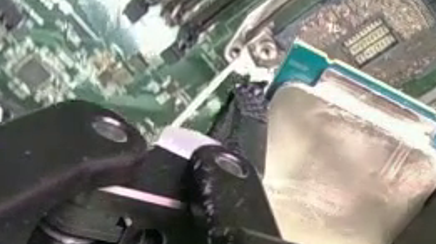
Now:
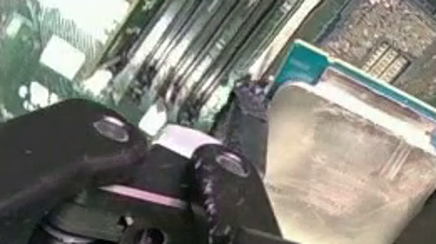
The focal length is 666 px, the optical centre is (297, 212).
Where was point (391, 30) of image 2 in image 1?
[389, 9]
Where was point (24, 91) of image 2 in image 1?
out of view
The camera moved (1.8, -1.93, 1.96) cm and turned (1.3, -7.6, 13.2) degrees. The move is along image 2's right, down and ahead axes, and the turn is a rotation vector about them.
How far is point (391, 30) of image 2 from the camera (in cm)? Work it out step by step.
Match in image 1: (389, 9)
Lens distortion: small
With the camera's turn undone = (389, 9) rotated by (-1.3, 7.6, -13.2) degrees = (431, -5)
Disparity in x = 431 - 391 = 40 px
Pixels from centre = 431 - 297 = 134 px
Depth = (focal length * move right - pixels from centre * move ahead) / disparity = (666 * 1.8 - 134 * 1.96) / 40 = (1198.8 - 262.64) / 40 = 936.16 / 40 = 23.4 cm
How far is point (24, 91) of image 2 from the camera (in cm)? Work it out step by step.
Match in image 1: out of view, so can't triangulate
Estimated depth ≈ 24.8 cm
